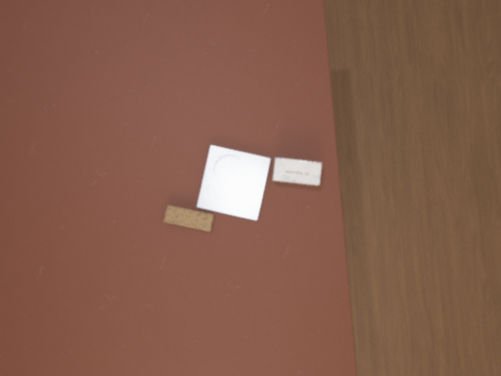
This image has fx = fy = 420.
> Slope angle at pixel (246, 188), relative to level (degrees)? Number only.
0
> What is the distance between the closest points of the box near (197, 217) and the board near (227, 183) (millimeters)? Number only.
6
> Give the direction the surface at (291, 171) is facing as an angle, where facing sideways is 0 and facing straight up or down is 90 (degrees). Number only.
90
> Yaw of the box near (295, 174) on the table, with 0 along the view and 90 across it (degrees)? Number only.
82
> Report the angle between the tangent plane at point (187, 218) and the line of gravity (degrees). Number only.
90
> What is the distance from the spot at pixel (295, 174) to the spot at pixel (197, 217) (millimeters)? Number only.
178
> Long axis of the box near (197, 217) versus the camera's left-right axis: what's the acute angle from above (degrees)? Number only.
12
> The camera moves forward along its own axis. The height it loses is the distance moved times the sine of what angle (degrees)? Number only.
88
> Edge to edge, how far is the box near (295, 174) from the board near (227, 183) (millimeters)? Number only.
7
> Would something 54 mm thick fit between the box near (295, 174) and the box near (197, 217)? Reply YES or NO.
YES
